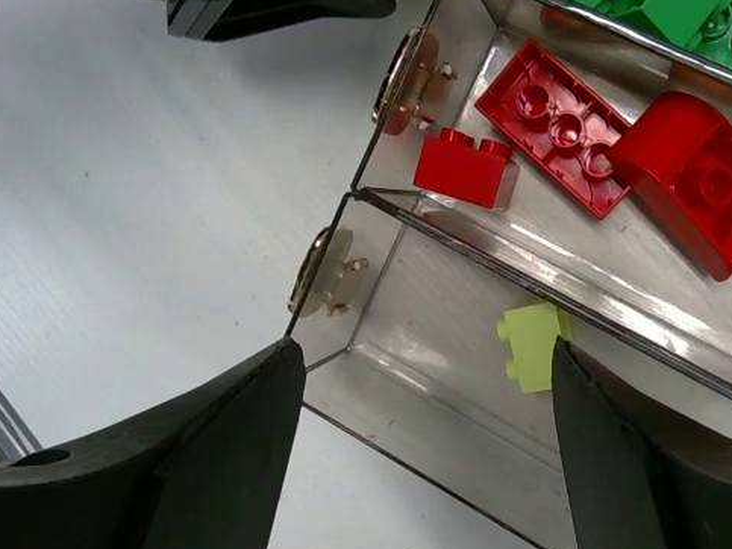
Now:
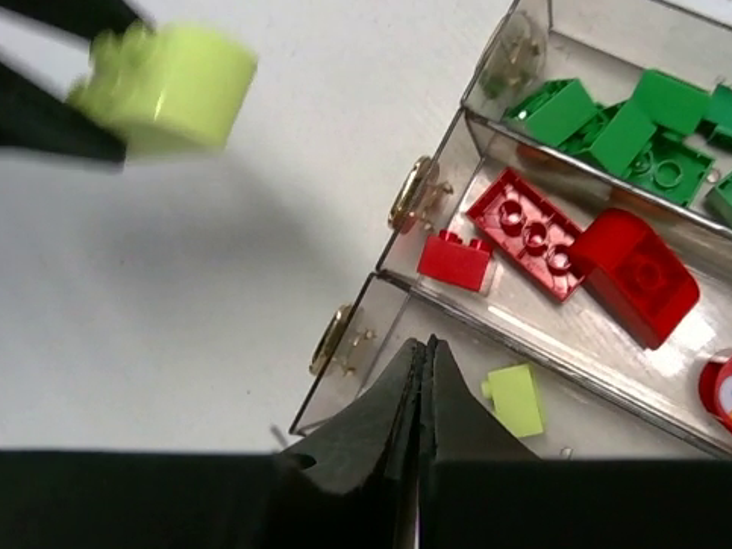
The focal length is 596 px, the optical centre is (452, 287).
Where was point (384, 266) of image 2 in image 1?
[362, 183]
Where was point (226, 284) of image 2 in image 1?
[202, 198]
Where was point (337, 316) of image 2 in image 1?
[316, 243]
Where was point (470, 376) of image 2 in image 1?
[484, 313]
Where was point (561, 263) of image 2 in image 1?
[601, 167]
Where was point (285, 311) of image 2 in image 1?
[270, 230]
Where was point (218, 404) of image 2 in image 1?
[207, 335]
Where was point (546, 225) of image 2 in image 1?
[581, 117]
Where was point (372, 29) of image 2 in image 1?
out of view
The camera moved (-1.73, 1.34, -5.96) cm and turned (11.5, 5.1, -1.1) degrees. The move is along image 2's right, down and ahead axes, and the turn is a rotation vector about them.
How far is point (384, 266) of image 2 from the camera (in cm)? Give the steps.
Same point in image 1: (362, 183)
Lens distortion: small
Without the rotation = (362, 183) rotated by (-11.5, -5.1, 1.1) degrees = (309, 301)
Shift in x = 309 − 384 = -75 px
Pixels from centre = 309 − 452 = -143 px
Depth = (focal length × move right − pixels from centre × move ahead) ÷ shift = (596 × (-1.73) − (-143) × (-5.96)) ÷ (-75) = (-1031.08 − 852.28) ÷ (-75) = -1883.36 ÷ (-75) = 25.1 cm
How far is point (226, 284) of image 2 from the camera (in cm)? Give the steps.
Same point in image 1: (202, 198)
Lens distortion: small
Without the rotation = (202, 198) rotated by (-11.5, -5.1, 1.1) degrees = (141, 312)
Shift in x = 141 − 226 = -85 px
Pixels from centre = 141 − 452 = -311 px
Depth = (focal length × move right − pixels from centre × move ahead) ÷ shift = (596 × (-1.73) − (-311) × (-5.96)) ÷ (-85) = (-1031.08 − 1853.56) ÷ (-85) = -2884.64 ÷ (-85) = 33.9 cm
